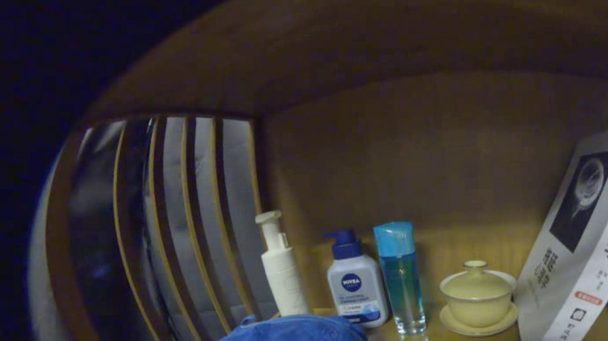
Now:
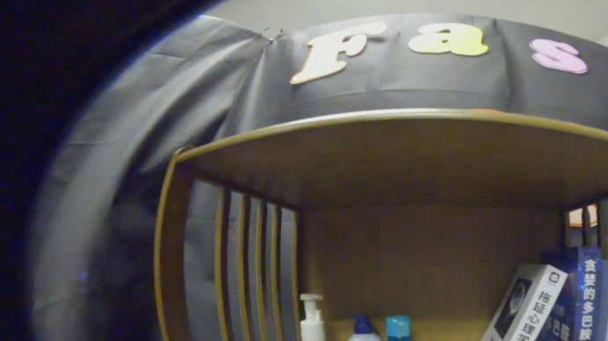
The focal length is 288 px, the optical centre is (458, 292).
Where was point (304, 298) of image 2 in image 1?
[259, 220]
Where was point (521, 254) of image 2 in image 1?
[579, 130]
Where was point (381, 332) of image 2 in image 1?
[374, 253]
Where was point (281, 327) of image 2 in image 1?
[237, 266]
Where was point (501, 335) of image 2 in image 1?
[570, 244]
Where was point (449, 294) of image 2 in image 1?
[476, 188]
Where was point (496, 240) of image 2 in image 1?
[540, 108]
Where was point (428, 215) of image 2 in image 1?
[430, 82]
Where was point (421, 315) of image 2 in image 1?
[433, 223]
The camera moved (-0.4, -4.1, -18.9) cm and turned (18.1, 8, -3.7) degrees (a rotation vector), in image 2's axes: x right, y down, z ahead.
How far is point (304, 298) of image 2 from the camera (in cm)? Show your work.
Match in image 1: (259, 220)
Lens distortion: too large to triangulate
Estimated depth ≈ 43.9 cm
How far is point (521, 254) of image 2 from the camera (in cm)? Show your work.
Match in image 1: (579, 130)
Lens distortion: too large to triangulate
Estimated depth ≈ 55.4 cm
